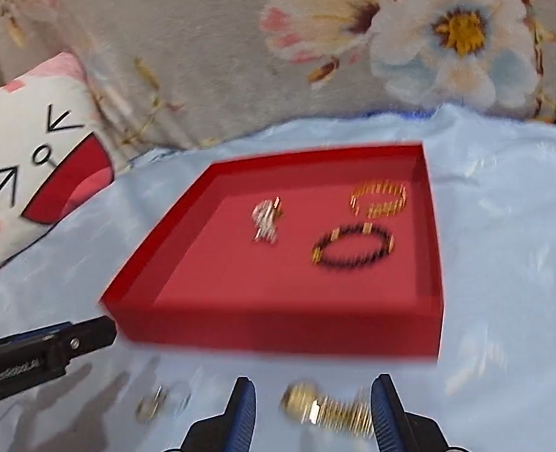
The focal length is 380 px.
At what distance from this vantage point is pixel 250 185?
0.45m

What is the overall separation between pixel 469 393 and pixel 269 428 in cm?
12.0

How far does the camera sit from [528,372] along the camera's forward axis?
0.18m

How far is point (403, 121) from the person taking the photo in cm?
48.3

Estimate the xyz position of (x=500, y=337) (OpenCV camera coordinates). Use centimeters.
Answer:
(14.5, 6.8, 20.8)

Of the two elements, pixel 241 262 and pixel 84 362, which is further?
pixel 241 262

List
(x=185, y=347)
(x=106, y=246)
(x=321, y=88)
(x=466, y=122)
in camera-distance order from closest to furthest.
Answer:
(x=185, y=347), (x=466, y=122), (x=106, y=246), (x=321, y=88)

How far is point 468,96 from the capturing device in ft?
1.49

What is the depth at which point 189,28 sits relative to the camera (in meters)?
0.51

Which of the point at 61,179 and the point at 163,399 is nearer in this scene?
the point at 163,399

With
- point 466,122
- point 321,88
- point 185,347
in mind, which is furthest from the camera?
point 321,88

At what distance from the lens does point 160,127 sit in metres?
0.66

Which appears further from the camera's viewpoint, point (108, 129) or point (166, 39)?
point (108, 129)

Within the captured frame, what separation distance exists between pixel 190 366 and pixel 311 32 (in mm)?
437

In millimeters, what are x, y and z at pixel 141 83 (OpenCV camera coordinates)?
(-239, -257, 602)

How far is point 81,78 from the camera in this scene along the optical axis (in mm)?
646

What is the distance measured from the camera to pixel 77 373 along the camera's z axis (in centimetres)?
26.9

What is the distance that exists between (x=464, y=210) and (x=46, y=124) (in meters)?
0.64

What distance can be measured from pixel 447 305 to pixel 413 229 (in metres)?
0.10

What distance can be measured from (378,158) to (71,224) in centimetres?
47.2

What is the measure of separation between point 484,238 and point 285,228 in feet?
0.62

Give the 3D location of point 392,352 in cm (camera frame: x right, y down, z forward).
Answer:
(6.9, 7.4, 20.9)

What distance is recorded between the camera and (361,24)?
0.44 meters
